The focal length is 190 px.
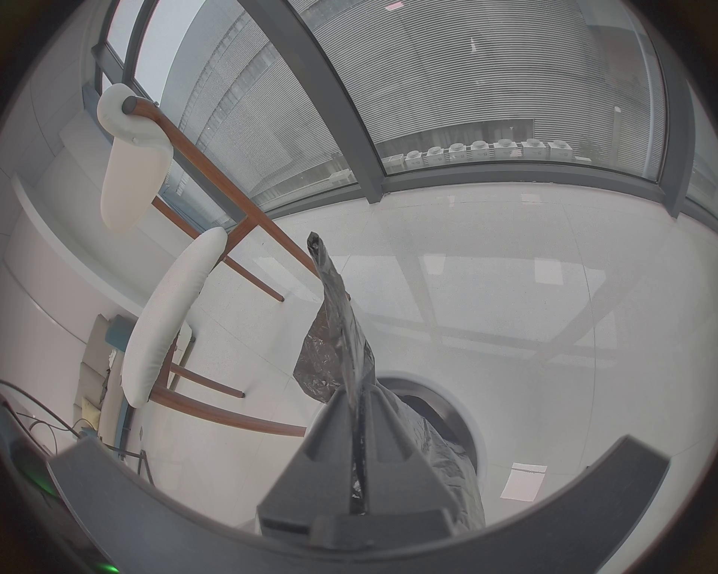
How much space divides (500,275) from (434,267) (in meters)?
0.195

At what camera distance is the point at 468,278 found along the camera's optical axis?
498 mm

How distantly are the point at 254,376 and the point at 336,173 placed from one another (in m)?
1.121

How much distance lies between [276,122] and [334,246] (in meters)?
0.800

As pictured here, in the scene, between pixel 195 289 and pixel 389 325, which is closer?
pixel 195 289

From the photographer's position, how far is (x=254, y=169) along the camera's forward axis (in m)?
1.209

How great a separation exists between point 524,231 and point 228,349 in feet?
4.367

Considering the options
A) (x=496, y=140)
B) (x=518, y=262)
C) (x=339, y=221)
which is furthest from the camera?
(x=339, y=221)

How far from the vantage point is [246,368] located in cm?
72.2

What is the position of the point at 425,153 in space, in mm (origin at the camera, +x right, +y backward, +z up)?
(300, -731, 598)

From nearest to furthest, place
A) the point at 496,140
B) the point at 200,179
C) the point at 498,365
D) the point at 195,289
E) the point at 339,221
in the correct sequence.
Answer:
the point at 195,289
the point at 498,365
the point at 496,140
the point at 339,221
the point at 200,179

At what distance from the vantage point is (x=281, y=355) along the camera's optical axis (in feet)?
2.229

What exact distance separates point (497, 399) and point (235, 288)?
143.9 centimetres

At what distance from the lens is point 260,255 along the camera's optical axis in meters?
1.254

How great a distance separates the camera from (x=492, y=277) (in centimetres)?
46.3

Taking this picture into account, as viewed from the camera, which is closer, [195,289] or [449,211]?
[195,289]

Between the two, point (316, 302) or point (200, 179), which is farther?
point (200, 179)

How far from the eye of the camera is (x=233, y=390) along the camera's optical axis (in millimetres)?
611

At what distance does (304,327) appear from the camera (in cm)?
70.8

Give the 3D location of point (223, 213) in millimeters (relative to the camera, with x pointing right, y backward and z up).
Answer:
(-1453, -1769, 810)

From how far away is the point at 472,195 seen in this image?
660mm

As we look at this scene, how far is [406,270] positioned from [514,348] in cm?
38.1

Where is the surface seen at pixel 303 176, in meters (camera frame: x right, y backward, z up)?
(-0.352, -1.138, 0.727)
